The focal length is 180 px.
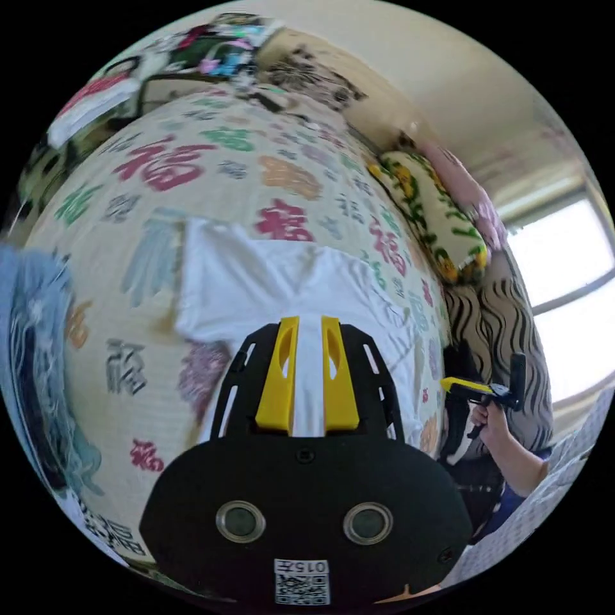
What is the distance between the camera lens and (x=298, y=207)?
0.36 meters

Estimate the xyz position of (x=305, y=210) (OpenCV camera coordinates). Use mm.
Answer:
(-10, -237, 371)

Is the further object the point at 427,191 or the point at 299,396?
the point at 427,191

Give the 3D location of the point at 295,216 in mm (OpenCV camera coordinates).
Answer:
(-31, -208, 348)

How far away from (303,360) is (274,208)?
29.5cm

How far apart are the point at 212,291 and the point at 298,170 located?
43.4cm

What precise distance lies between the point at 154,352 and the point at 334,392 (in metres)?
0.22

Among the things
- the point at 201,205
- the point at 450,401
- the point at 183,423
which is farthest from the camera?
the point at 450,401

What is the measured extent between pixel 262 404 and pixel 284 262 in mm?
268

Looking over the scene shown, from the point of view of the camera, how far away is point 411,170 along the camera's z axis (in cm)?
73.0

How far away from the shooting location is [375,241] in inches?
19.95

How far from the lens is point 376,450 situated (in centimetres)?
4.6

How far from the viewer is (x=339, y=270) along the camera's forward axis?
1.204 feet

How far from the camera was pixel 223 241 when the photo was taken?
24.8cm

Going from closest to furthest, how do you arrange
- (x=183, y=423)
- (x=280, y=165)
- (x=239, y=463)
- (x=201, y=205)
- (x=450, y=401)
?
(x=239, y=463)
(x=183, y=423)
(x=201, y=205)
(x=280, y=165)
(x=450, y=401)

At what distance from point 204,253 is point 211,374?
0.556 ft

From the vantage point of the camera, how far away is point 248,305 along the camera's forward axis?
24.8 cm

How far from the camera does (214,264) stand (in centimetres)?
23.3

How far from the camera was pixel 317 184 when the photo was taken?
1.423 ft

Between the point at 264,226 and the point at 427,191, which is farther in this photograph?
the point at 427,191

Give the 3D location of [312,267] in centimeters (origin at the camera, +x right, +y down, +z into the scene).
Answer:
(0.4, -8.8, 33.1)

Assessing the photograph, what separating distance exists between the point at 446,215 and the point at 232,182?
99.8cm

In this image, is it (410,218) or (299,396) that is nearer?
(299,396)
